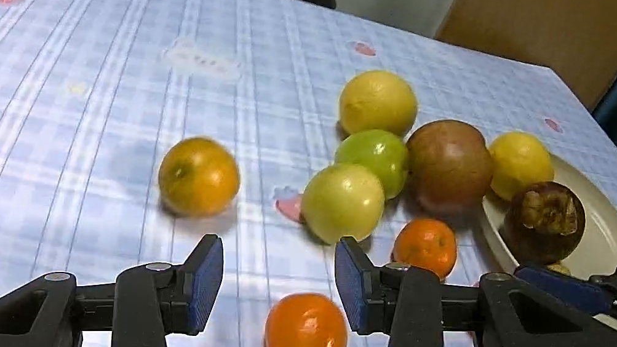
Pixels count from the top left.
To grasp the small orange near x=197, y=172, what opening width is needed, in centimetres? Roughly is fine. 4 cm
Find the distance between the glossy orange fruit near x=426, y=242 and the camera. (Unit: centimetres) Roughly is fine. 24 cm
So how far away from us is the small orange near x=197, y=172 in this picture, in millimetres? 222 mm
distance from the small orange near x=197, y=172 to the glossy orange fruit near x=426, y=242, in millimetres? 130 mm
